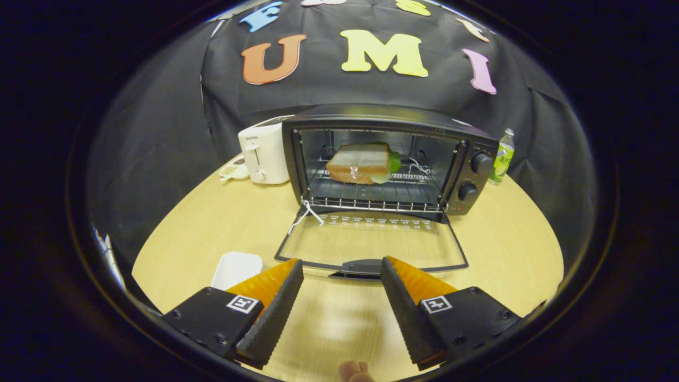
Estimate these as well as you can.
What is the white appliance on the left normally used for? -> Toasting bread.
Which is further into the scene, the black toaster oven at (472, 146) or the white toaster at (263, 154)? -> The white toaster.
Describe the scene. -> A gripper with black and orange fingers reaches over a light wooden table toward a black appliance with something inside it. A white appliance stands to its left and a bottle to its right. Colorful letters hang on a dark cloth behind the table.
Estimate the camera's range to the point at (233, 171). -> 45.4 centimeters.
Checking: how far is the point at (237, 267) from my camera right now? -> 16.7 centimeters.
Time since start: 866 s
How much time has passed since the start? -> 866 s have passed since the start.
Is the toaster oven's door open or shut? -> The toaster oven's door is open.
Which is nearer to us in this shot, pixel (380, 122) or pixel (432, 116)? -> Pixel (380, 122).
